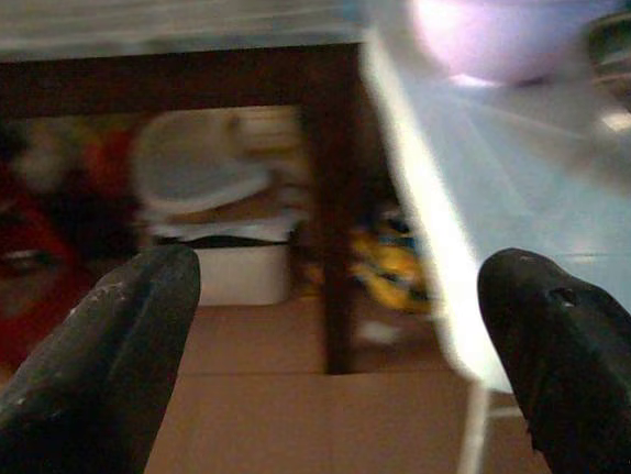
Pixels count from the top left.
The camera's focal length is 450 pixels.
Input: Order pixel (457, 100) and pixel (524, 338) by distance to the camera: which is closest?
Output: pixel (524, 338)
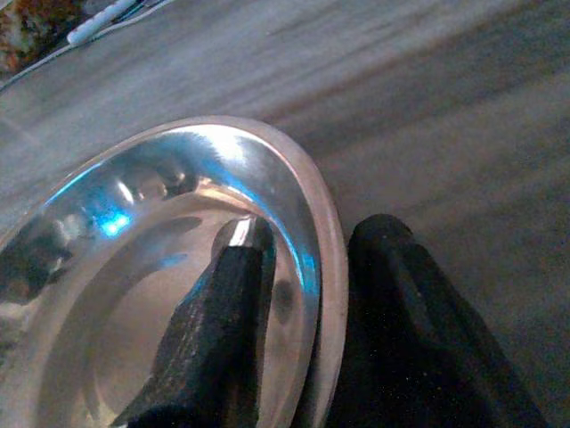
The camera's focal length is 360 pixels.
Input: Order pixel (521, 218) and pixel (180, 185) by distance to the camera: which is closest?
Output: pixel (521, 218)
